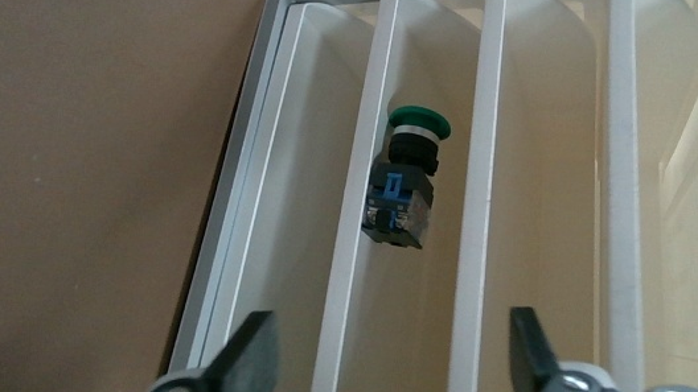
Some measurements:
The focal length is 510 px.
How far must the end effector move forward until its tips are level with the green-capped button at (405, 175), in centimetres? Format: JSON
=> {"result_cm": 11.9}
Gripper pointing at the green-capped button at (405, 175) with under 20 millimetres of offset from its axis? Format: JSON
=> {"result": false}
